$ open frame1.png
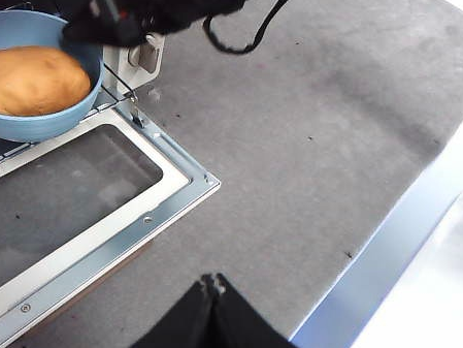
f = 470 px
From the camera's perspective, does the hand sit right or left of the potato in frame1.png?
Right.
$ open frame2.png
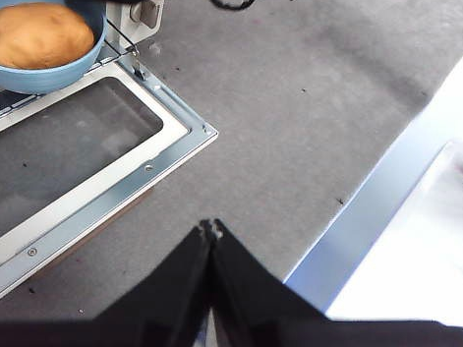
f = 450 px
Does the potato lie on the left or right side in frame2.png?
Left.
